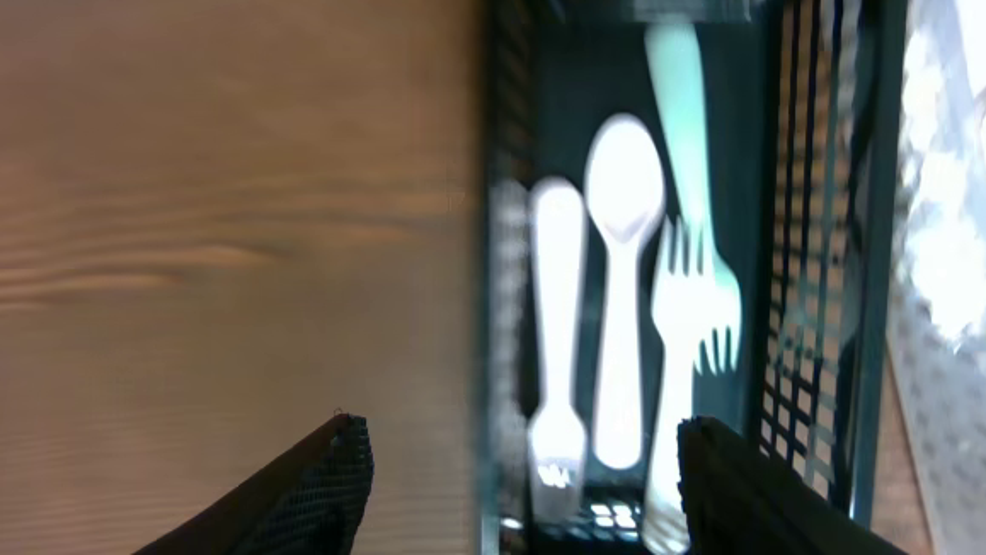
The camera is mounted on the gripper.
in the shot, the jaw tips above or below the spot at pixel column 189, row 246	below
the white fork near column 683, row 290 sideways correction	right: 3 in
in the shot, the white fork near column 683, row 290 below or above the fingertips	above
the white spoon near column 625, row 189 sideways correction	right: 2 in
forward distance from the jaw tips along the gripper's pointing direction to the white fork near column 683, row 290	6 in
